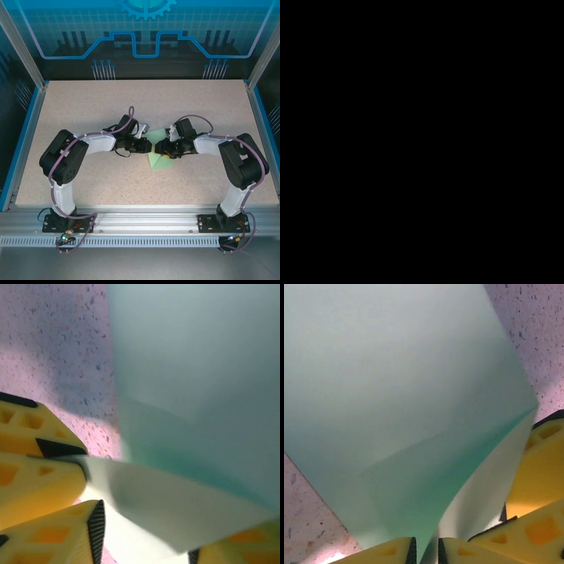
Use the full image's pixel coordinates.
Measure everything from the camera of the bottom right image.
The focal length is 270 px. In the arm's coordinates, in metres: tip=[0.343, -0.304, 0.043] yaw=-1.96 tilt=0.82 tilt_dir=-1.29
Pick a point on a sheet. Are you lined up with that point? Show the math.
Sheet: at (375, 375)
Spot straight below the gripper: (382, 531)
Error right in the picture ≈ -0.005 m
Error up in the picture ≈ 0.065 m
Picture right, in the arm's axes = (cos(yaw), sin(yaw)) = (cos(-1.96), sin(-1.96)) = (-0.379, -0.925)
Picture up, in the arm's axes = (-sin(yaw), cos(yaw)) = (0.925, -0.379)
Move = error right × picture right + error up × picture up = -0.005 × (-0.379, -0.925) + 0.065 × (0.925, -0.379) = (0.062, -0.020) m
New position = tip + move = (0.343, -0.304) + (0.062, -0.020) = (0.405, -0.324) m
Length of the move = √(0.062² + (-0.020)²) = 0.065 m
Lined up (within 0.02 m)? 0.065 ≥ 0.02, so no
